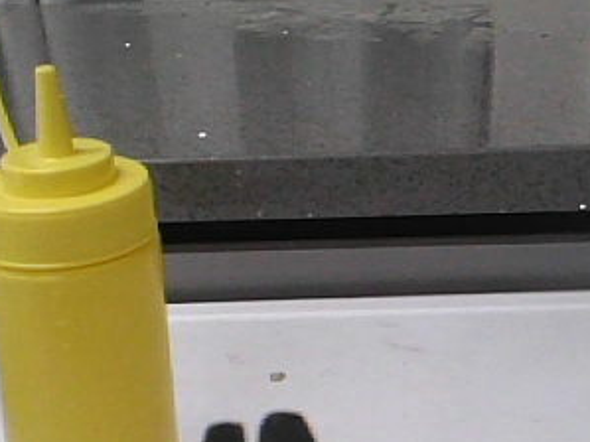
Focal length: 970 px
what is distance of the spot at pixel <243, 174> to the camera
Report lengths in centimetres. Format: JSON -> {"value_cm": 56.7}
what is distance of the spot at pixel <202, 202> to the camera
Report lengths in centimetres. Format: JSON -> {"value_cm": 57.4}
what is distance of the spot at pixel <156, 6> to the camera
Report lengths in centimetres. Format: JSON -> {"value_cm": 110.8}
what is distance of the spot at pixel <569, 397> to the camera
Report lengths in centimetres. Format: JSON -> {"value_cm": 49.4}
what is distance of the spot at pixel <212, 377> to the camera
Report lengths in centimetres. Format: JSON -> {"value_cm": 52.0}
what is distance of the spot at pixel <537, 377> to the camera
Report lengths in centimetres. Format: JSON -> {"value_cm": 51.1}
